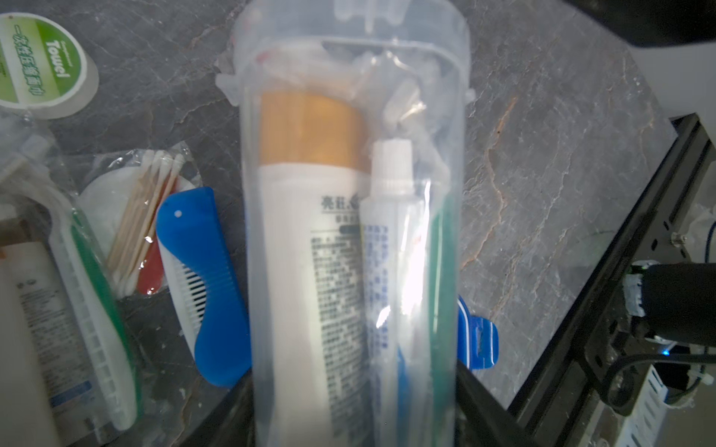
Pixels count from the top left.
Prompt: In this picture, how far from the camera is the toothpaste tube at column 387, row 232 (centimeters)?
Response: 6.2 cm

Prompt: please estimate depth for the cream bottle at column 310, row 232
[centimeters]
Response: 6.1 cm

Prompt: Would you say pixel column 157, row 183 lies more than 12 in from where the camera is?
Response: No

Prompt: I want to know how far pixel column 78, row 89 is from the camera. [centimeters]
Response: 12.4 cm

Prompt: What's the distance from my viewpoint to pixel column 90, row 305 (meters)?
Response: 0.105 m

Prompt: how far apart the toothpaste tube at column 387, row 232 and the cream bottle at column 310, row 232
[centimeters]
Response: 1.9 cm

